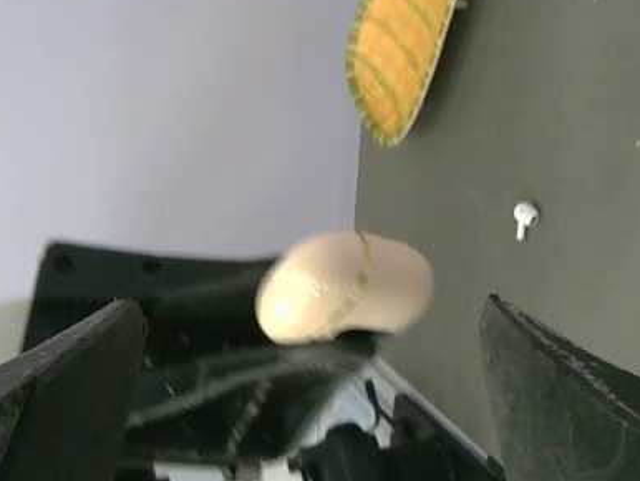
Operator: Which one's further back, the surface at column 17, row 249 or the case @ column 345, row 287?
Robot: I'd go with the surface at column 17, row 249.
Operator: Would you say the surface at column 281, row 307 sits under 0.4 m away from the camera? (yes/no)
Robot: Yes.
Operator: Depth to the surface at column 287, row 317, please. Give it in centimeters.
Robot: It's roughly 19.0 cm from the lens.
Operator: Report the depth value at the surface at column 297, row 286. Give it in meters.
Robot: The camera is 0.182 m from the surface at column 297, row 286.
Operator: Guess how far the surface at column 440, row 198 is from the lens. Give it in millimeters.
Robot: Around 623 mm.
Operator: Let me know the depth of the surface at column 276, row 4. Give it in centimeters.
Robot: Depth: 74.5 cm.
